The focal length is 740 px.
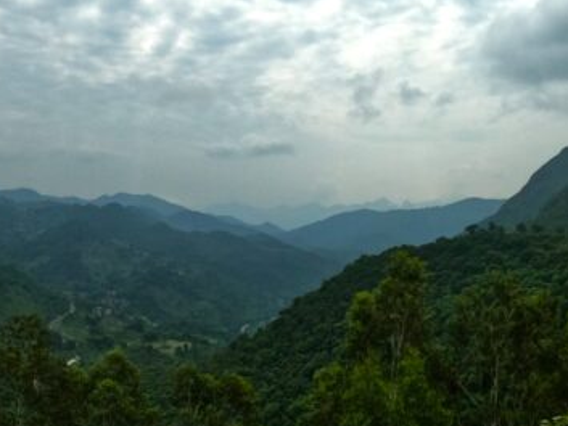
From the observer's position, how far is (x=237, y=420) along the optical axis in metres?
37.6

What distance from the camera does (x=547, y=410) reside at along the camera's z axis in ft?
99.4

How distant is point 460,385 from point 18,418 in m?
17.9

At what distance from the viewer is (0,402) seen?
29891 millimetres

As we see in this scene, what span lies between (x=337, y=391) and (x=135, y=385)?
8.98 metres

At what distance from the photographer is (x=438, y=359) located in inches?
1340

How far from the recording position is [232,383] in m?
37.7

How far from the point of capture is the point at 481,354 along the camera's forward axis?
103 ft

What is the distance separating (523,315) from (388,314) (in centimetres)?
748

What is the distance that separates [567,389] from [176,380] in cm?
1863

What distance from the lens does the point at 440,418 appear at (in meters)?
30.8

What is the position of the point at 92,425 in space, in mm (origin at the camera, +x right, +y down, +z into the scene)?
(-8499, 9098, 32486)

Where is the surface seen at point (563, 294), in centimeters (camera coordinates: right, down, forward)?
(2491, 696, 7454)

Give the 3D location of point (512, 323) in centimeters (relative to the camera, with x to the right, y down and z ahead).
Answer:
(827, 395, 3034)

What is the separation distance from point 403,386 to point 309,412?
30.3 ft

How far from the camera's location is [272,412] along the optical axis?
6823cm

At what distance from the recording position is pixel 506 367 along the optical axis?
102 ft

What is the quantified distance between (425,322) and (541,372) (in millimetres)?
7855
